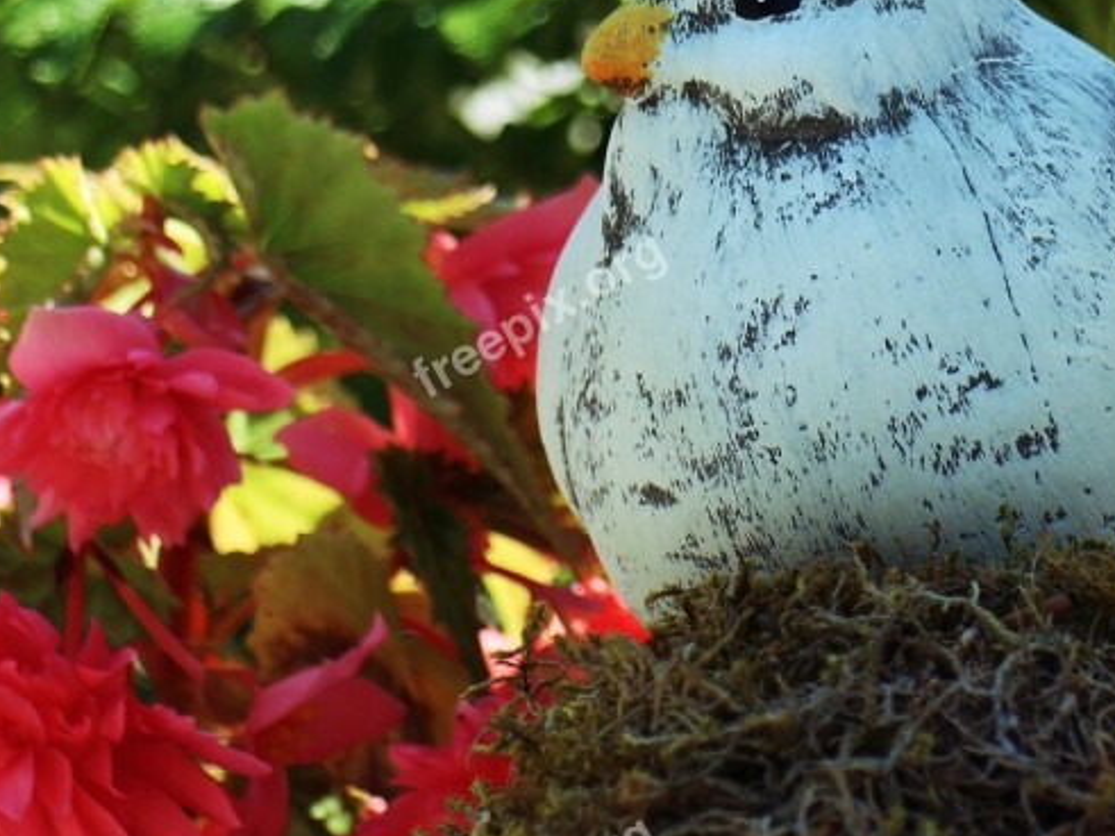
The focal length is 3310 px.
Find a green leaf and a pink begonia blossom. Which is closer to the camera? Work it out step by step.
Green leaf: at (362, 271), depth ≈ 53.8 cm
Pink begonia blossom: at (28, 773), depth ≈ 48.6 cm
Compare the depths: 48.6 < 53.8
Closer: pink begonia blossom
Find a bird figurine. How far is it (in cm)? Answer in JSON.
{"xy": [893, 260], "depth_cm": 44.5}
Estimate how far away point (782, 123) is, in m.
0.456
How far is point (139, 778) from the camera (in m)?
0.506
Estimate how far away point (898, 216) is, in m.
0.448
